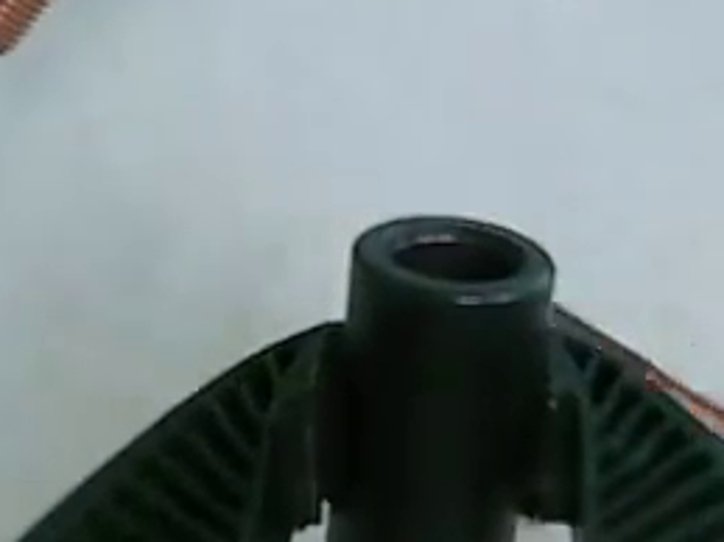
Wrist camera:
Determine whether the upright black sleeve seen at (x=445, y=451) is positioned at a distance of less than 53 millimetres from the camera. No
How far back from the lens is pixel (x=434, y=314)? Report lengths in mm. 117 millimetres
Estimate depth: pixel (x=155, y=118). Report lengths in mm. 294 millimetres
